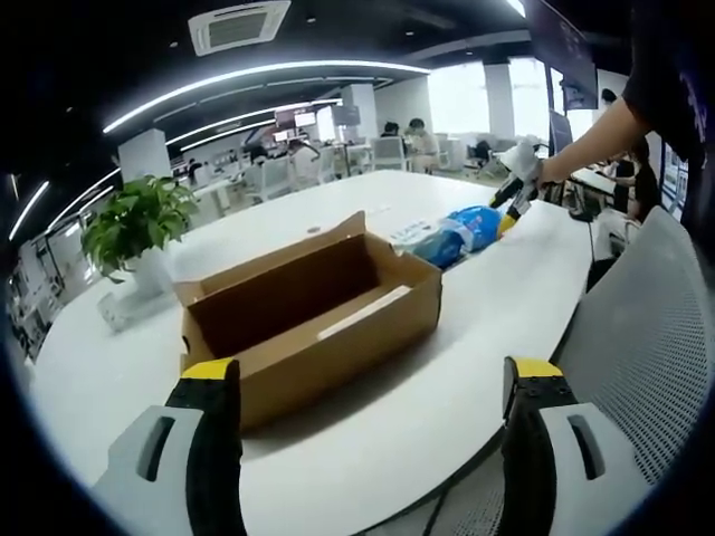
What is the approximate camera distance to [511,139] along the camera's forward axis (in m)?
3.797

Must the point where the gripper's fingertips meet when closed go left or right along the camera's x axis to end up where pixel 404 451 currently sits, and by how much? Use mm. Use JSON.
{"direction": "right", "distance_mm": 37}

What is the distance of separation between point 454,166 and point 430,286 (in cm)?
489.5

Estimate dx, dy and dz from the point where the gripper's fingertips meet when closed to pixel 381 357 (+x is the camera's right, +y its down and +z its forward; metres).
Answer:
(0.019, 0.058, 0.122)

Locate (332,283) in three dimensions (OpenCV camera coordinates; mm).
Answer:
(-52, 35, 353)

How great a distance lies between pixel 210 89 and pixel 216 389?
5532 mm

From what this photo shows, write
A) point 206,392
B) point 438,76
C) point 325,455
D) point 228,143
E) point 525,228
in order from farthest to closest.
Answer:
point 228,143 → point 438,76 → point 525,228 → point 325,455 → point 206,392

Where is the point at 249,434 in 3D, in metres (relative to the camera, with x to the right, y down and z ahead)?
(-0.126, 0.188, 0.179)

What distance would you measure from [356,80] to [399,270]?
714.6cm

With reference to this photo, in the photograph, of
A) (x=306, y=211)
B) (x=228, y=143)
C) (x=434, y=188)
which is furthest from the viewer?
(x=228, y=143)

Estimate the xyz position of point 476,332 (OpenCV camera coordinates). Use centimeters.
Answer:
(14.1, 9.3, 27.4)

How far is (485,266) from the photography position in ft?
1.294

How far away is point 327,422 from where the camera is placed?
0.197 m

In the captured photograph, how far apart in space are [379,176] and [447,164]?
3826 millimetres

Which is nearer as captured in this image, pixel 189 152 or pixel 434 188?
pixel 434 188

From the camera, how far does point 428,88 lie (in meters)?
4.770

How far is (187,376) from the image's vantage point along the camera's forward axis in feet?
0.233

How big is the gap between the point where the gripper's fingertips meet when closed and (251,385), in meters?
0.118

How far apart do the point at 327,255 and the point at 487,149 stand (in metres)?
5.032

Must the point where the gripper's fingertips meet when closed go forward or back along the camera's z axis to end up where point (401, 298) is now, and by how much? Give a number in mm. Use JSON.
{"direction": "forward", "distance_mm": 98}

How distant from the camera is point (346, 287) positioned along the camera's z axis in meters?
0.369

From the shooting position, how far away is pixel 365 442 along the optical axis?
175 millimetres

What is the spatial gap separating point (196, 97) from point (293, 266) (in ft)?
18.048

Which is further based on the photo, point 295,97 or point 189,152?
point 295,97

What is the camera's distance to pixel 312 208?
2.702 feet

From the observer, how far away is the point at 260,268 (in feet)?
1.405
